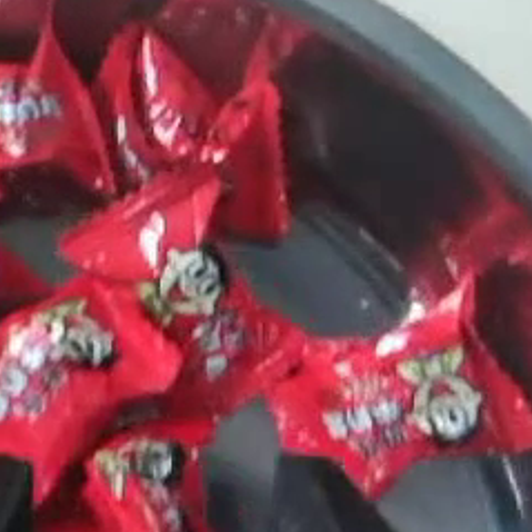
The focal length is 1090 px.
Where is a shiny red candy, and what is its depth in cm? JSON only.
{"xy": [417, 392], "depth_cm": 17.6}
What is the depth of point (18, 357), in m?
0.18
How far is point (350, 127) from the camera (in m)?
0.18
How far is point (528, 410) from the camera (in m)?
0.18
